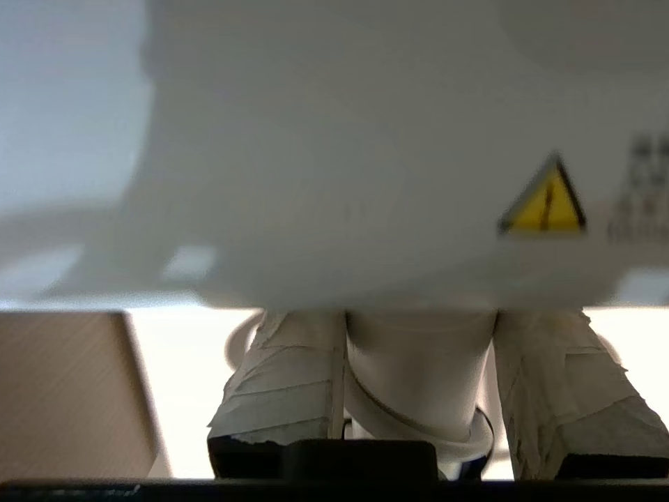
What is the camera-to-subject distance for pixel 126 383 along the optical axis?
0.199m

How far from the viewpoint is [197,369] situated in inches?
7.62

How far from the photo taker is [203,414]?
0.202 metres

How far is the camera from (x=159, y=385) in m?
0.198

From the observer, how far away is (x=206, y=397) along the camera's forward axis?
19.8 centimetres
